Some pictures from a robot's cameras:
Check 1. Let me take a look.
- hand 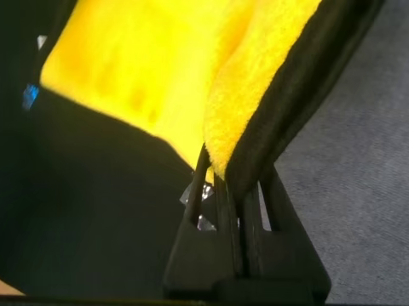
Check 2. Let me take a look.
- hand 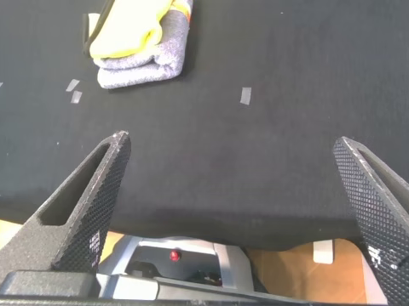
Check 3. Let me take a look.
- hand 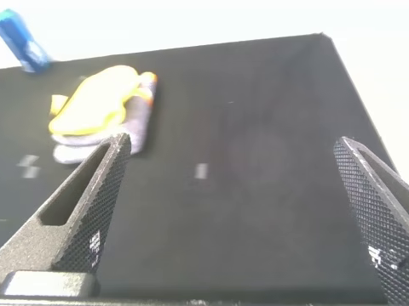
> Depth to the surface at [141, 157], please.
about 486 millimeters
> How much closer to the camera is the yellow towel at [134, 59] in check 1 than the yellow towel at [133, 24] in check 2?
202 millimeters
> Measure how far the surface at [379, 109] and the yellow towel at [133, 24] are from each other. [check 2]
about 378 millimeters
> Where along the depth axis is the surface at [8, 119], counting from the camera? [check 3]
about 637 millimeters
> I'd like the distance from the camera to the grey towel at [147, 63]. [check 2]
about 465 millimeters
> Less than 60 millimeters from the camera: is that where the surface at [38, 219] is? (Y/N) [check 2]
N
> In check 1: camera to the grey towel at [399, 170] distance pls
about 187 millimeters
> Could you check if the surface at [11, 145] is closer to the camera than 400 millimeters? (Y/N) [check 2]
N
